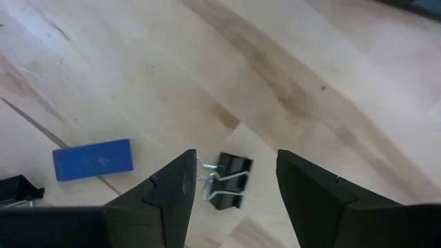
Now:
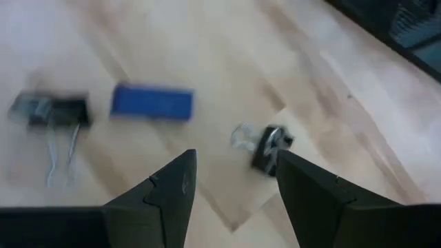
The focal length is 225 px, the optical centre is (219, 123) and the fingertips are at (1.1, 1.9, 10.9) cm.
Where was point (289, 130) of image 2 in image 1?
[248, 149]
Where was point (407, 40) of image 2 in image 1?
out of view
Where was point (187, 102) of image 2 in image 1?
[126, 149]
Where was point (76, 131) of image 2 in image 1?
[31, 203]
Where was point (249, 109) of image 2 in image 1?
[198, 137]
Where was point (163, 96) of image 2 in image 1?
[99, 148]
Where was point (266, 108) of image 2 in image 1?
[217, 130]
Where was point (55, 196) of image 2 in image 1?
out of view
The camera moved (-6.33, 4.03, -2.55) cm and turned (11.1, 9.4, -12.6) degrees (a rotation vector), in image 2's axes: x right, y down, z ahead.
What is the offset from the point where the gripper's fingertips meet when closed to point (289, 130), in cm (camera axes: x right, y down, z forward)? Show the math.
Match in image 1: (248, 149)
Lens distortion: small
Without the rotation = (248, 149) rotated by (-11.1, -9.4, 12.6) degrees = (200, 196)
Shift in x = 200 - 289 = -89 px
Pixels from centre = 200 - 219 = -19 px
Depth = (focal length * move right - pixels from centre * move ahead) / shift = (225 * (-6.33) - (-19) * (-2.55)) / (-89) = (-1424.25 - 48.45) / (-89) = -1472.7 / (-89) = 16.5 cm
Right of the camera = (x - centre x) * depth / focal length = (289 - 219) * 16.5 / 225 = 5.1 cm
Down from the camera = (y - centre y) * depth / focal length = (130 - 123) * 16.5 / 225 = 0.5 cm
Offset = (right, down, depth) - fingertips = (5.1, 0.5, 16.5) - (1.1, 1.9, 10.9) = (4.0, -1.4, 5.6) cm
Would the fingertips close on that exact spot? no
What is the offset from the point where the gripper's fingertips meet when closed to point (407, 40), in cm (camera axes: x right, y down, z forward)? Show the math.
Match in image 1: out of view, so can't triangulate
Estimated depth ~ 19.1 cm
Right of the camera ~ 16.2 cm
Down from the camera ~ -7.2 cm
Offset = (right, down, depth) - fingertips = (16.2, -7.2, 19.1) - (1.1, 1.9, 10.9) = (15.1, -9.1, 8.2) cm
Would the fingertips close on that exact spot? no
